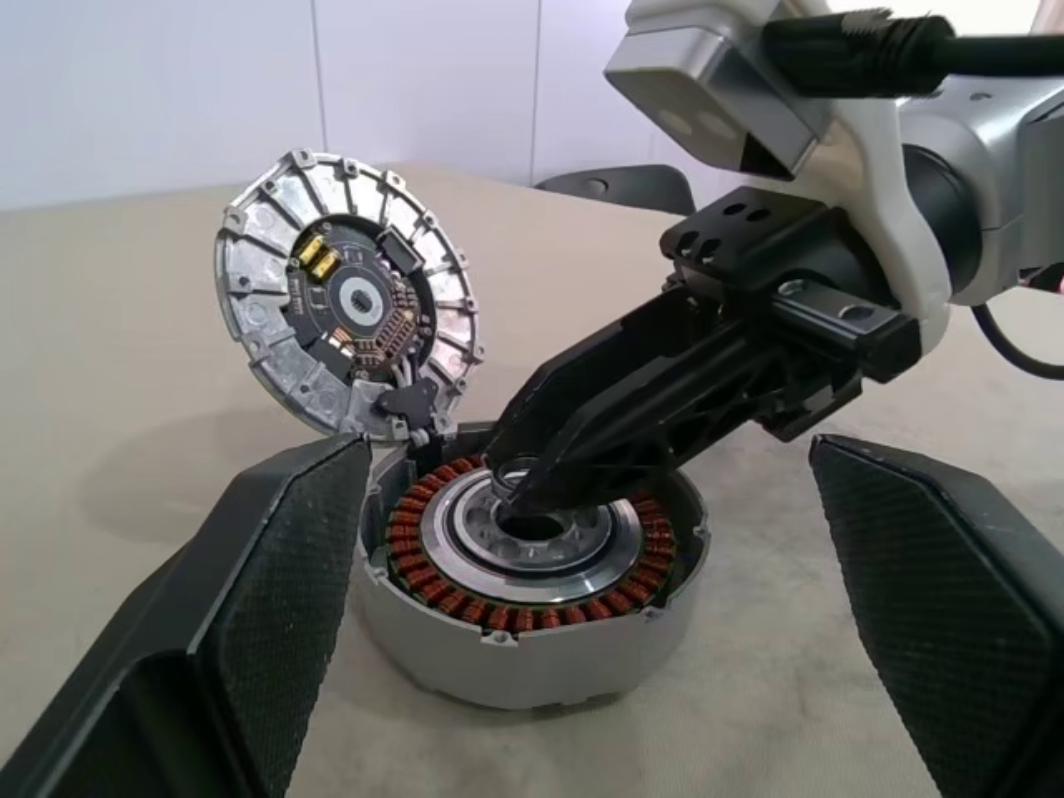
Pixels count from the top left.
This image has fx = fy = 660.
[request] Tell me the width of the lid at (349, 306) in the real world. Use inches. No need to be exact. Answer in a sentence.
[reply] The span of the lid at (349, 306) from edge to edge is 3 in.
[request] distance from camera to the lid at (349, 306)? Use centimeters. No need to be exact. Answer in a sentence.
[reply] The range from the camera to the lid at (349, 306) is 19 cm.
